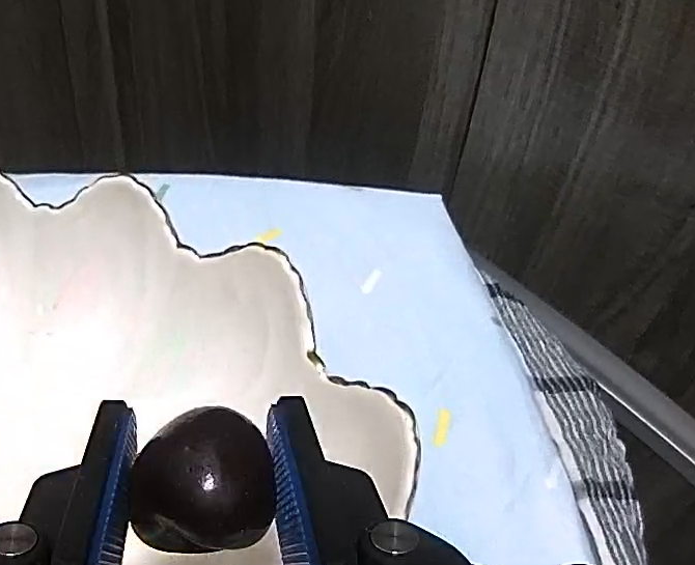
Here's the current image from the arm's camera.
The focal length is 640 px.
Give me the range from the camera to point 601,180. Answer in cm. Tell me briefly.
I'd say 29.3 cm.
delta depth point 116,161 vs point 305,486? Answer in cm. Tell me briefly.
That's about 55.8 cm.
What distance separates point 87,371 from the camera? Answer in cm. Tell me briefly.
20.9 cm from the camera.
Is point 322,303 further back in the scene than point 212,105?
Nope
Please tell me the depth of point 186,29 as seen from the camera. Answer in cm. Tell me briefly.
Roughly 46.1 cm from the viewpoint.
